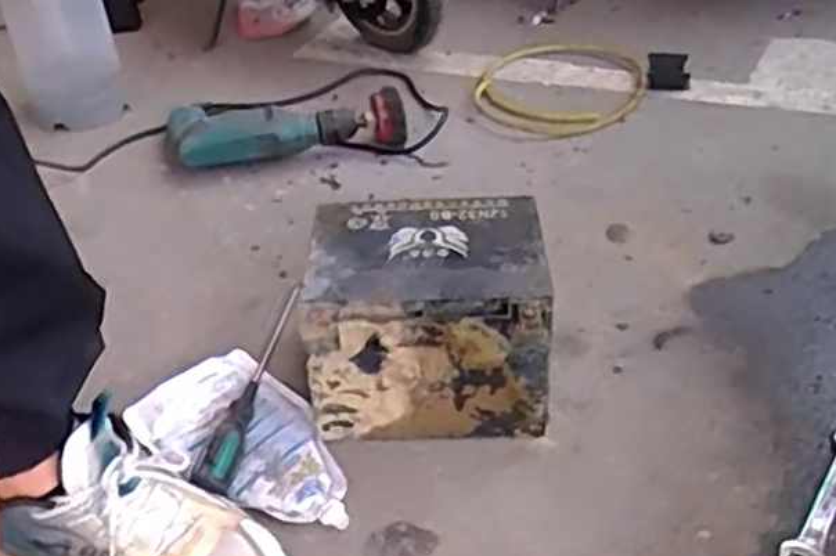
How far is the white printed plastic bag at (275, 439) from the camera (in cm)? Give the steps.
Edge pixels: (123, 412), (349, 515)
Real size ~ 18.9 cm
Size in pixels = sqrt((349 - 123)**2 + (515 - 412)**2) = 248 px
Focal length ~ 880 px
Depth = focal length * real size / size in pixels = 880 * 18.9 / 248 = 67.1 cm
